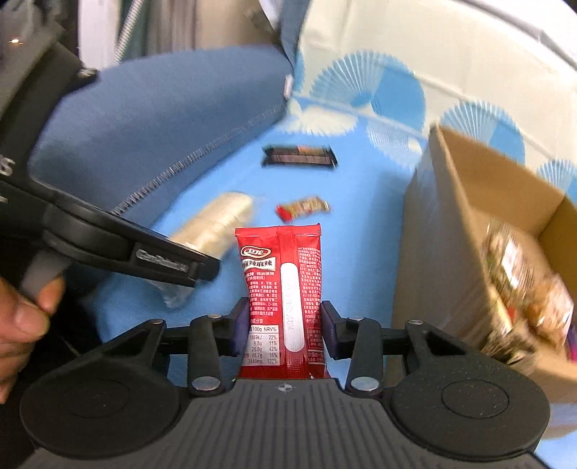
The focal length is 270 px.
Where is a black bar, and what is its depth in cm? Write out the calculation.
Position in the image: (299, 157)
Edge pixels: (264, 155), (336, 158)
Span in the image = √((336 - 264)² + (158 - 155)²) = 72 px
Actual span ≈ 12.4 cm
Depth = focal length × actual span / span in the image = 270 × 12.4 / 72 = 46.5 cm
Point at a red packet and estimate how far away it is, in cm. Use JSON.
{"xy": [281, 274], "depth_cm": 15.5}
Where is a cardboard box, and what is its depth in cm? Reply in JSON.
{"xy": [451, 253], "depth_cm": 15.5}
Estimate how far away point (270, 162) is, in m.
0.431
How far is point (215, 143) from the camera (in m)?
0.375
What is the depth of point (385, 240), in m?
0.337
